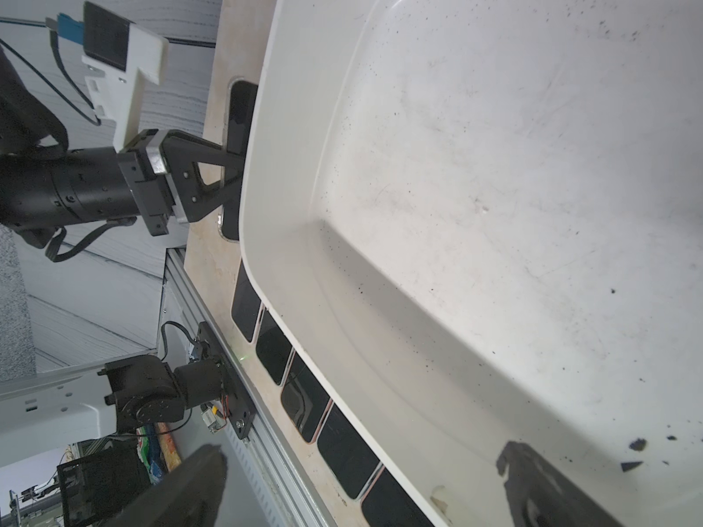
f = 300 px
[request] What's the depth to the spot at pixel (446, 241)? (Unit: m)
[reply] 0.224 meters
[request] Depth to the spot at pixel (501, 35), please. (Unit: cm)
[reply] 19.3 centimeters
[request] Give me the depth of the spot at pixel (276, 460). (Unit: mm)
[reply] 395 millimeters
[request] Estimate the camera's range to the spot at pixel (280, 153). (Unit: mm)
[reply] 261 millimeters
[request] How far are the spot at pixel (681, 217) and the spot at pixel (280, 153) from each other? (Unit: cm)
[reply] 26.1 centimeters
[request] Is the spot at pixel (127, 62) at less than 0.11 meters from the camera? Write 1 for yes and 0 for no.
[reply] 0
